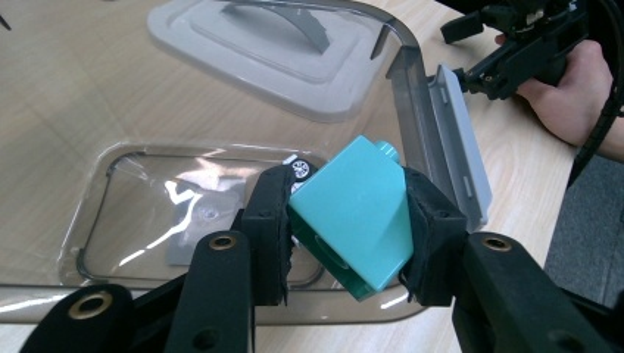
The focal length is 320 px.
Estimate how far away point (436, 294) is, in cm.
7.9
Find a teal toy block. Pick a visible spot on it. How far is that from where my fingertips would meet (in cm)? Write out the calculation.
Where the fingertips would meet: pixel (339, 197), depth: about 11.4 cm
Teal toy block: pixel (348, 206), depth: about 9.0 cm
Ahead = object depth - fingertip depth = 9.0 - 11.4 = -2.4 cm
Right of the fingertips: about 0.1 cm
Down from the fingertips: about 0.1 cm
Straight-line distance = sqrt(ahead^2 + right^2 + down^2) = sqrt((-2.4)^2 + 0.1^2 + 0.1^2) = 2.4 cm
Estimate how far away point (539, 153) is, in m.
0.31
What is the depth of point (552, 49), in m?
0.26
